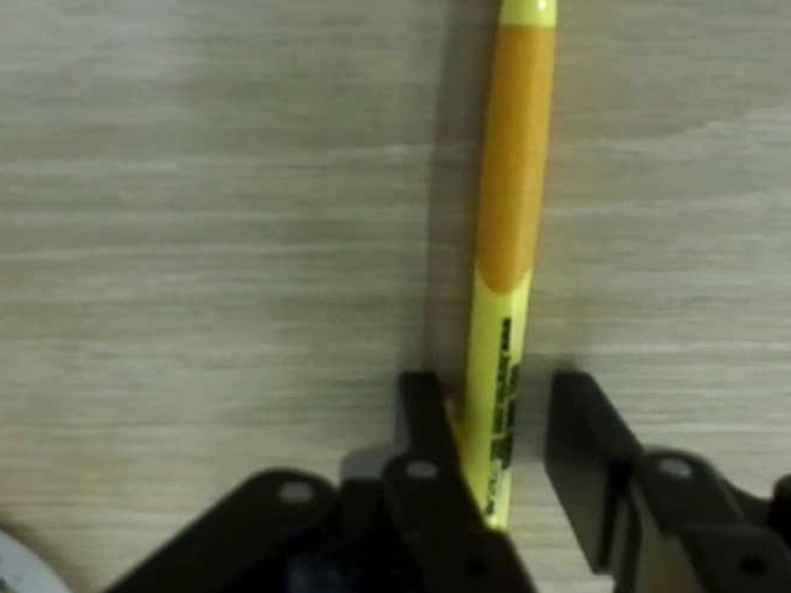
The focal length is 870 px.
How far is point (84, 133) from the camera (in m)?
0.15
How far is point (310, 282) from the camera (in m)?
0.16
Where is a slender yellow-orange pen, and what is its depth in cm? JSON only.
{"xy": [514, 201], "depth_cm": 14.8}
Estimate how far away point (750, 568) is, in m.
0.10
